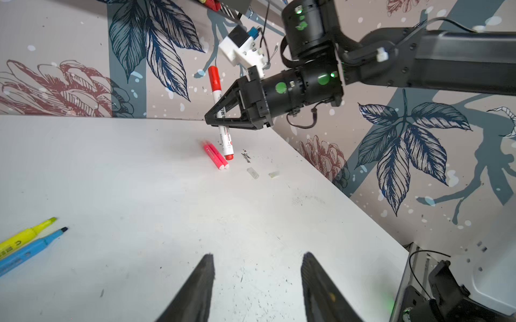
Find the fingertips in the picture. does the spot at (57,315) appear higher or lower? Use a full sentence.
In the picture, the spot at (57,315) appears lower than the fingertips.
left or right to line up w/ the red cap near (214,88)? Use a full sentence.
The red cap near (214,88) is positioned to the gripper's left.
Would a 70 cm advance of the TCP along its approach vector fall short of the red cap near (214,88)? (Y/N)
N
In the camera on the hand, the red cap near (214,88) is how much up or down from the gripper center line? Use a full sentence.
According to the wrist camera, the red cap near (214,88) sits relative to the claw's center line at 4.4 cm up.
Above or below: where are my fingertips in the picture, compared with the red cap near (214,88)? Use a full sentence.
In the picture, the fingertips are below the red cap near (214,88).
